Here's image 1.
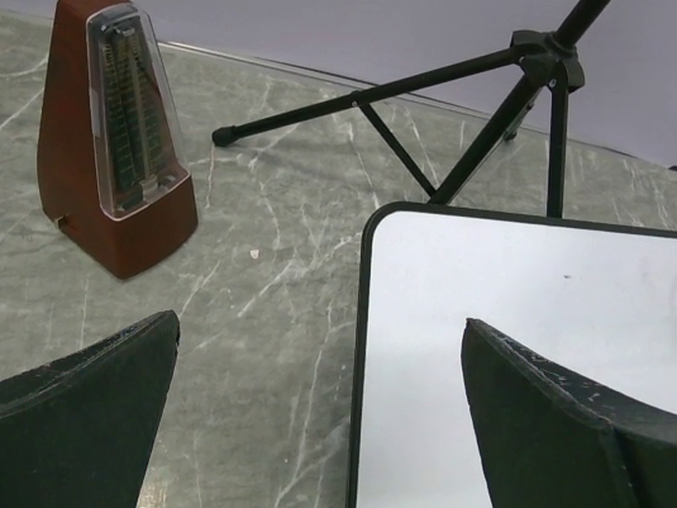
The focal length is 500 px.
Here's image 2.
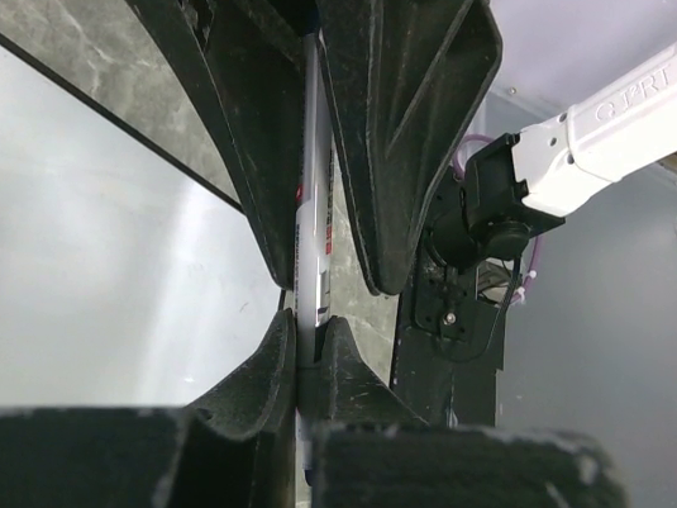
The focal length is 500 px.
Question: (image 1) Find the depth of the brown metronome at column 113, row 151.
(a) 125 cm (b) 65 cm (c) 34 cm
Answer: c

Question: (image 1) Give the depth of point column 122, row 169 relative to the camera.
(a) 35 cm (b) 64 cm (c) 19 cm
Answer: a

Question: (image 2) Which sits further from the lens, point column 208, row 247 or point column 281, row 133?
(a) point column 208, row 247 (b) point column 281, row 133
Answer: a

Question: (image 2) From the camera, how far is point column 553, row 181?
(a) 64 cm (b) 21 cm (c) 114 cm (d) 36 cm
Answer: d

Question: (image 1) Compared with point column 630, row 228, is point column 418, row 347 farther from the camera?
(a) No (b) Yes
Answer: a

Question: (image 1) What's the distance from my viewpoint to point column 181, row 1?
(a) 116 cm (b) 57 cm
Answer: b

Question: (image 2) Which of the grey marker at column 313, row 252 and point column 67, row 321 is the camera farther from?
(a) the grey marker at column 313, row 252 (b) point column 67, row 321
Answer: b

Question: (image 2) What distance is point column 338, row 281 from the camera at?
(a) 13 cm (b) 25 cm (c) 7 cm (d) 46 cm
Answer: d

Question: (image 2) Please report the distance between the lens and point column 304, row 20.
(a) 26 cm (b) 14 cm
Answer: b

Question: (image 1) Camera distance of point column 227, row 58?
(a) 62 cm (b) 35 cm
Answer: a

